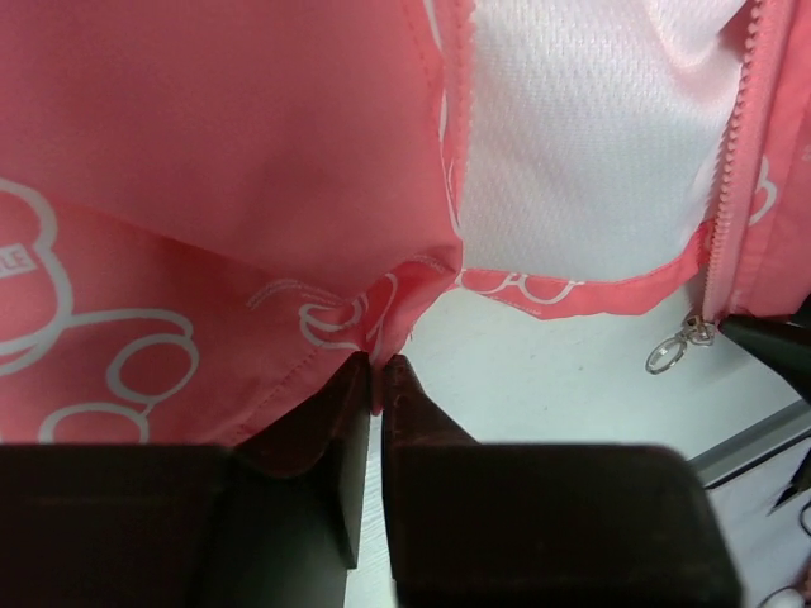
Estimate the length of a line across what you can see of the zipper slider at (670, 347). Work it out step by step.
Real size: about 3.4 cm
Endpoints: (646, 362), (711, 324)
Apparent size = sqrt((711 - 646)^2 + (362 - 324)^2) = 75 px
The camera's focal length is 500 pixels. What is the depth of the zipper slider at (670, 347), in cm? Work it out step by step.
Distance = focal length * real size / apparent size = 500 * 3.4 / 75 = 22.7 cm
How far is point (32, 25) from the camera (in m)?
0.073
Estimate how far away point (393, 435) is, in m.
0.083
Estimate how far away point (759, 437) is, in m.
0.325
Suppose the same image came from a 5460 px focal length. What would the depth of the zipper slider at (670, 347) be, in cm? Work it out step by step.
Distance = focal length * real size / apparent size = 5460 * 3.4 / 75 = 247.5 cm
